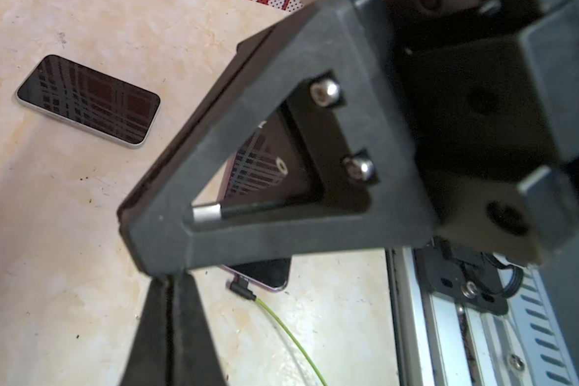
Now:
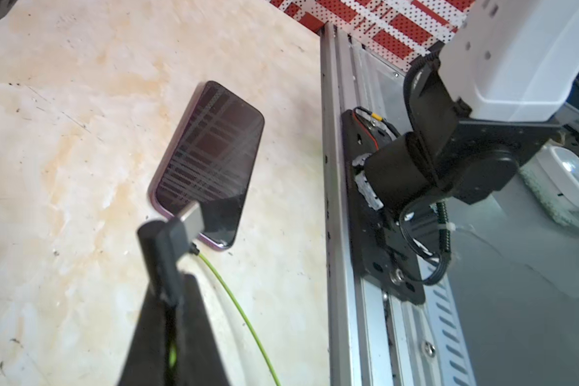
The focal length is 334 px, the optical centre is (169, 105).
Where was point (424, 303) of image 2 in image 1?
[508, 312]
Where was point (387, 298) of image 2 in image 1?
[463, 312]
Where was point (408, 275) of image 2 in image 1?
[483, 287]
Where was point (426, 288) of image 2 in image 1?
[509, 299]
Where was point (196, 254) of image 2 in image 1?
[253, 300]
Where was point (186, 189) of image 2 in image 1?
hidden
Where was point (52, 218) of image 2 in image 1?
[130, 288]
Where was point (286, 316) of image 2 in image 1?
[348, 345]
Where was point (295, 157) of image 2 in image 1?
hidden
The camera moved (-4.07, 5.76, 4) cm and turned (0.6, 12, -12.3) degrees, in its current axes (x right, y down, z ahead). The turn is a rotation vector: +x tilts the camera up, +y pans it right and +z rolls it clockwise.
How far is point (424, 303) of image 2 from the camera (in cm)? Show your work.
Match in image 1: (508, 312)
Lens distortion: small, but non-square pixels can throw off triangulation
Depth ≈ 29.6 cm
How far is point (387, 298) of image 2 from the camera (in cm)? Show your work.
Match in image 1: (463, 312)
Lens distortion: small, but non-square pixels can throw off triangulation
Depth ≈ 28.7 cm
